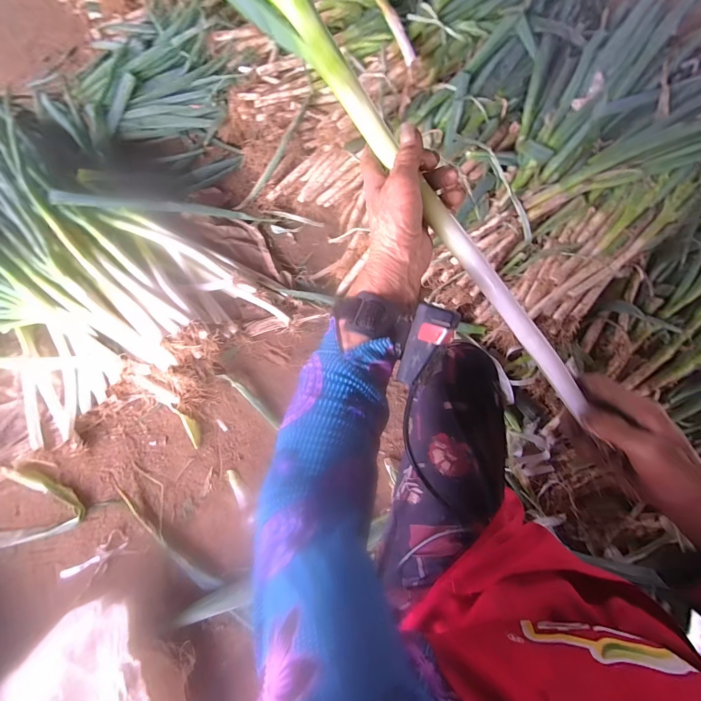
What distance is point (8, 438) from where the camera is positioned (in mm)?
727

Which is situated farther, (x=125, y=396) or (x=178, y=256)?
(x=178, y=256)

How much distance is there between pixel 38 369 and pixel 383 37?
1302 millimetres

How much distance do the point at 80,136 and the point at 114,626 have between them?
1206mm

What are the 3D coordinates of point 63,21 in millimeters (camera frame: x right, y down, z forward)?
(-1163, -1331, 1339)

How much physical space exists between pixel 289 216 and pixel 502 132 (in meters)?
0.645

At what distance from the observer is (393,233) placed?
27.3cm

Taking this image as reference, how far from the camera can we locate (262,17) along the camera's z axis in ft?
1.052

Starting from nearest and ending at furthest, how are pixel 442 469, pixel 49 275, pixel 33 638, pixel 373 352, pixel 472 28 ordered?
1. pixel 373 352
2. pixel 442 469
3. pixel 33 638
4. pixel 49 275
5. pixel 472 28

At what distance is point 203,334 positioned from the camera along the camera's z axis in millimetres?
756

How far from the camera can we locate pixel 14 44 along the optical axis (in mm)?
1285

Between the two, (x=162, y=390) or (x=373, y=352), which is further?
(x=162, y=390)

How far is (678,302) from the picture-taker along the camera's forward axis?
794mm

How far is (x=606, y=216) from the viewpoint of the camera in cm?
81.6

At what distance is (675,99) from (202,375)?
4.475 feet

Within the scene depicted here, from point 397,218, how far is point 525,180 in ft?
2.626

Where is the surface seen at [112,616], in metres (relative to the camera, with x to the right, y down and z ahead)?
(-0.411, 0.459, 0.571)

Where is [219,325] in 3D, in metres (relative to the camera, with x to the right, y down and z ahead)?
(-0.340, -0.065, 0.854)

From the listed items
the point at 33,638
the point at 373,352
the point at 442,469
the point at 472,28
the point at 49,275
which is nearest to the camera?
the point at 373,352

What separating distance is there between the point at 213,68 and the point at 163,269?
67.8 cm

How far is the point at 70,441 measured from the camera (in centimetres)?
73.0

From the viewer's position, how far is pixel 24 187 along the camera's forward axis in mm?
792

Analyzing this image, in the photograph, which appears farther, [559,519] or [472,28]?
[472,28]
